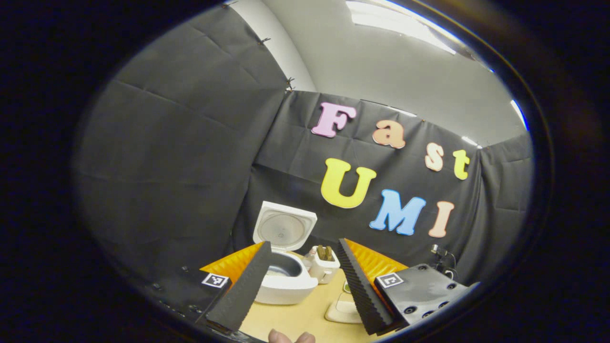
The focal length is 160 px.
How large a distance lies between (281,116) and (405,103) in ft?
8.27

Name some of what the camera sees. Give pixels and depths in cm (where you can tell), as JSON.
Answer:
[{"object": "shallow white tray", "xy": [345, 310]}, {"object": "cooker", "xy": [286, 281], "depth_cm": 40.5}]

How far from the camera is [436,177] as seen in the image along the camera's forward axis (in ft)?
2.72

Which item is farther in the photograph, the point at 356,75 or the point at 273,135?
the point at 356,75

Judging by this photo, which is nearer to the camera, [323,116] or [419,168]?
[419,168]

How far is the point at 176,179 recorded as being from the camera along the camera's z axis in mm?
588

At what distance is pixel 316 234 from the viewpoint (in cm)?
102.6

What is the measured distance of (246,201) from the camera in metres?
1.16

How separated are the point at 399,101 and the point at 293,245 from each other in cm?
315.5

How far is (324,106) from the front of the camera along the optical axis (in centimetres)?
120.3

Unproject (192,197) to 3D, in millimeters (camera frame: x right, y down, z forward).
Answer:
(-672, 150, 715)

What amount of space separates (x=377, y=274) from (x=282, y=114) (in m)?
1.43

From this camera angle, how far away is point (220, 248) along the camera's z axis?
958mm

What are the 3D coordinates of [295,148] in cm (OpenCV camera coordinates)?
(-8.4, -23.8, 117.2)

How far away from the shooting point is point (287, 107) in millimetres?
1291

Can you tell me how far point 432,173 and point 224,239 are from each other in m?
1.71

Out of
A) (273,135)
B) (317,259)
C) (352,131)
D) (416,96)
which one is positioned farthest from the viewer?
(416,96)

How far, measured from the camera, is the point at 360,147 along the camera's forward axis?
3.460ft
